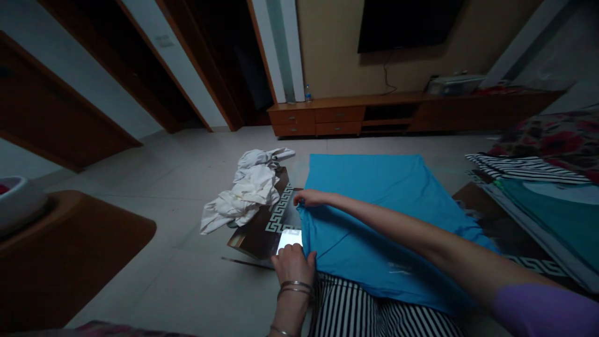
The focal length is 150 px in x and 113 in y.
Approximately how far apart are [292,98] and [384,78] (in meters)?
1.007

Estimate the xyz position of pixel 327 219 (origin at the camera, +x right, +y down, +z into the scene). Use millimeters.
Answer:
(79, 185, 442)

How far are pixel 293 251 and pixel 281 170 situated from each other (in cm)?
54.7

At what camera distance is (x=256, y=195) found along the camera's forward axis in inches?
18.88

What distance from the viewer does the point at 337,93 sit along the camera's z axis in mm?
1632

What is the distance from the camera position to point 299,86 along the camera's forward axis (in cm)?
165.7

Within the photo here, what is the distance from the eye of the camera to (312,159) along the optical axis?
0.718 meters

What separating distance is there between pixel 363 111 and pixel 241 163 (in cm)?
151.4

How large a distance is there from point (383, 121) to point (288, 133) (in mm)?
1085

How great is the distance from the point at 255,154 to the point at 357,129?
58.29 inches

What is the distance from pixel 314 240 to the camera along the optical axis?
387mm

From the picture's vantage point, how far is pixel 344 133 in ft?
5.856

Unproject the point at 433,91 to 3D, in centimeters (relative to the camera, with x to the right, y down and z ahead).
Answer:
(120.5, -98.7, 132.6)

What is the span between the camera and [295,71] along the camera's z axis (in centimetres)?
153.3

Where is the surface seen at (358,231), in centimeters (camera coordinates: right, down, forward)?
(15.6, 21.1, 40.3)

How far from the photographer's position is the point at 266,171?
1.980 ft

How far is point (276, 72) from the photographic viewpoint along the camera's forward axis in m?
1.549

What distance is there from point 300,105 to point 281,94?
0.268 m
